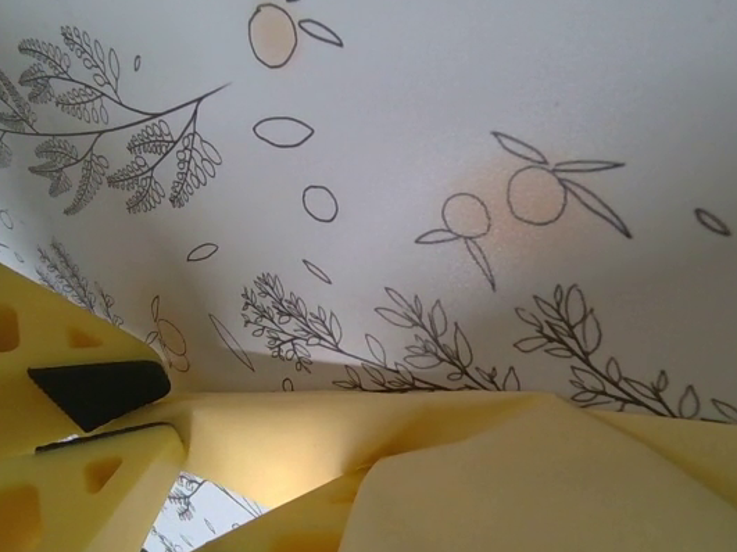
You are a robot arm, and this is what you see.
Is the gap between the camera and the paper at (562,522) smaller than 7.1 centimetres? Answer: Yes
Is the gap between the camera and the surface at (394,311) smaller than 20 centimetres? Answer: Yes
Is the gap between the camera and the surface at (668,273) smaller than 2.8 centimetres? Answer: No
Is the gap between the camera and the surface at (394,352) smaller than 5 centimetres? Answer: No
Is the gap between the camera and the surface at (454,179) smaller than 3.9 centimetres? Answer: No
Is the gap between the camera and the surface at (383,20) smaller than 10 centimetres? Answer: Yes
